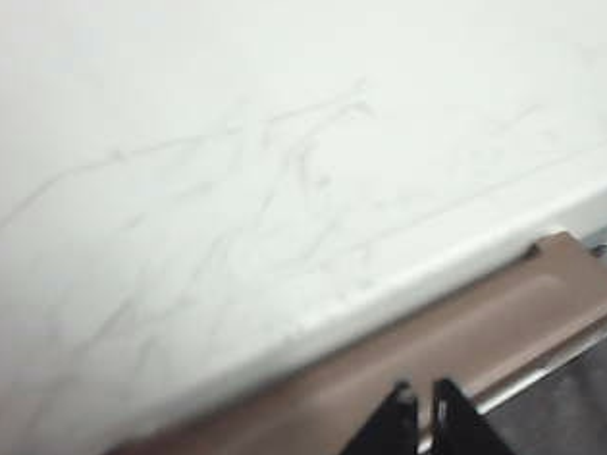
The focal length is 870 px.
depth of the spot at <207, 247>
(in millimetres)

192

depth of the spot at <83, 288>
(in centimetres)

18

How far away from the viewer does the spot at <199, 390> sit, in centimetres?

18

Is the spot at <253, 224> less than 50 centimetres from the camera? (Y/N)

Y

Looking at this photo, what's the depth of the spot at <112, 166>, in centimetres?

20

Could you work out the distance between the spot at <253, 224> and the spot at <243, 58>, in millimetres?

54

